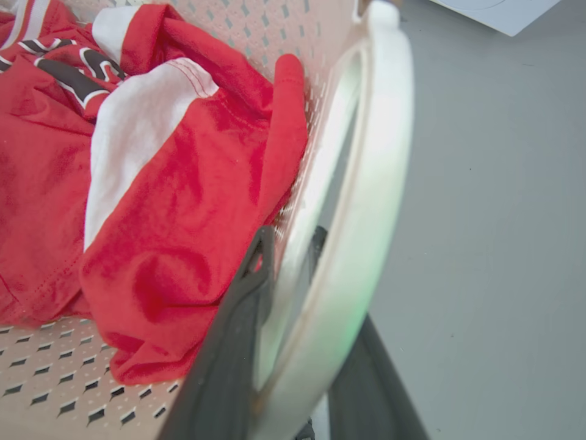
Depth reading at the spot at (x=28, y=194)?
162 millimetres
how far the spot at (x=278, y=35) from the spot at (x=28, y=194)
181 millimetres
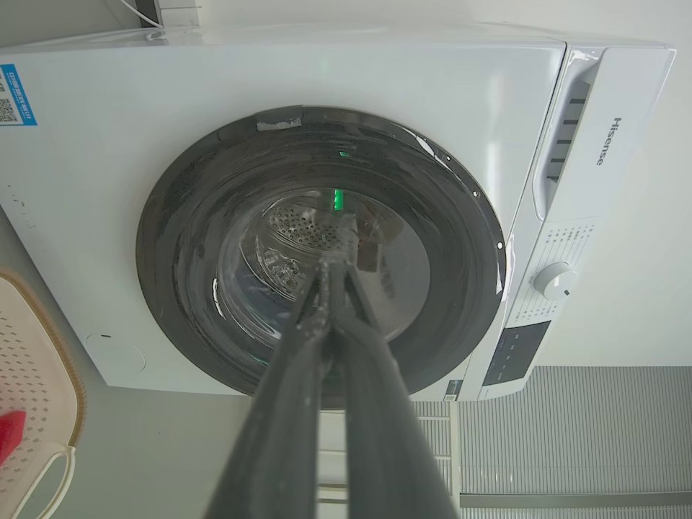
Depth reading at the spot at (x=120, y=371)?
699 millimetres
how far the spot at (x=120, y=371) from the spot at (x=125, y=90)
564 millimetres
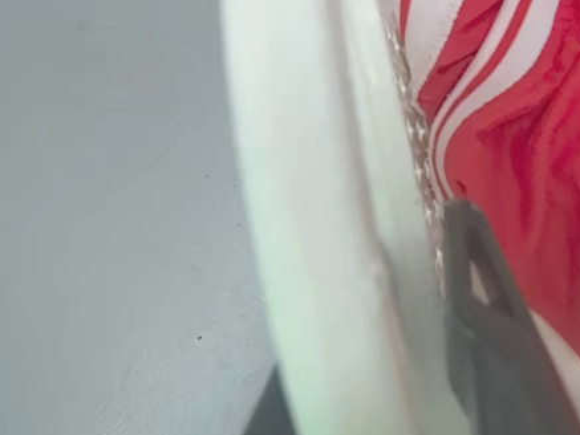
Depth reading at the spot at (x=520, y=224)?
194 millimetres
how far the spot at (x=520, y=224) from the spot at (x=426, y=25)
70 millimetres
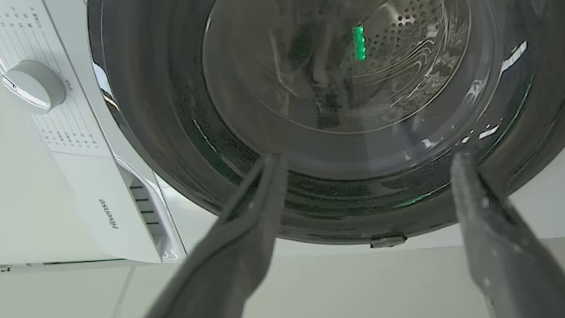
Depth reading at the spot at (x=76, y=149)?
549 millimetres
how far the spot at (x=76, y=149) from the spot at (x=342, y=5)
355 millimetres
